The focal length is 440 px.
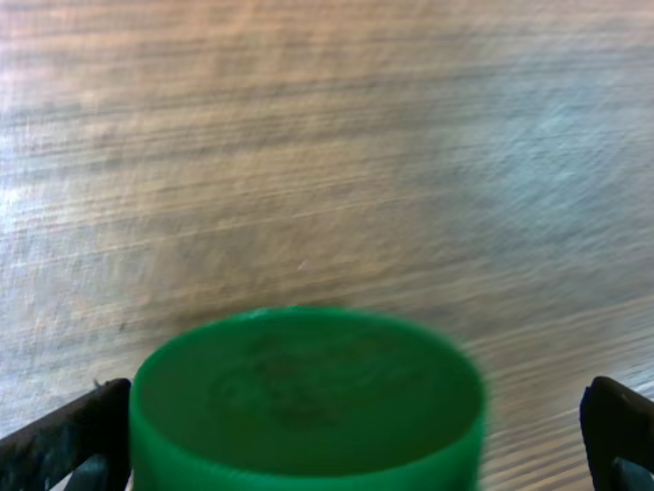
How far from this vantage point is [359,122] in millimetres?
113

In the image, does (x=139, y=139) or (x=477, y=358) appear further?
(x=477, y=358)

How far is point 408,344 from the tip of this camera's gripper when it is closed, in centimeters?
3.5

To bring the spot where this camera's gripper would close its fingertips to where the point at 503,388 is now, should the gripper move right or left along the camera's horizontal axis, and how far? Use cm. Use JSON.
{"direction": "right", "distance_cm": 5.1}

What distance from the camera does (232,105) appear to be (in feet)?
0.35

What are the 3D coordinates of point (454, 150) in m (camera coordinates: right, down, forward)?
(0.035, -0.026, 0.119)

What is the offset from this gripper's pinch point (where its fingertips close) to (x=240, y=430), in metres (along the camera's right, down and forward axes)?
(-0.026, 0.006, 0.003)

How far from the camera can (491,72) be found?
0.384 ft

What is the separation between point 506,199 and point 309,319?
0.218ft

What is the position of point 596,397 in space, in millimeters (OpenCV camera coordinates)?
(55, 31, 86)

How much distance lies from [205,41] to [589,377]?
157 mm

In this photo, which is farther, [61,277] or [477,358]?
[477,358]

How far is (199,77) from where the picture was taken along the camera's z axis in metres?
0.10

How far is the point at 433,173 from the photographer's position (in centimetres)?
12.0

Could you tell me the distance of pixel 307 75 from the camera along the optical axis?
0.11m

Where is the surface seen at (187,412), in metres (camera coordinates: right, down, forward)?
(-0.029, 0.035, 0.096)

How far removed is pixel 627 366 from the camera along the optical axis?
15.0cm

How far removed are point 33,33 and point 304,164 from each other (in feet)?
0.20

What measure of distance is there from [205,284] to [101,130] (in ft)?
0.14

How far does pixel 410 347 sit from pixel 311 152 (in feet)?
0.20

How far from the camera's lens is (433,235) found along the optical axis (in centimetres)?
12.3

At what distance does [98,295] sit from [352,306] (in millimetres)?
63

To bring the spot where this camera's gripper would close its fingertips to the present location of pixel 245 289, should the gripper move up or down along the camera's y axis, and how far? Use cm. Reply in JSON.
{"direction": "up", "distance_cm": 2.3}

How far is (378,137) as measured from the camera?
0.12m
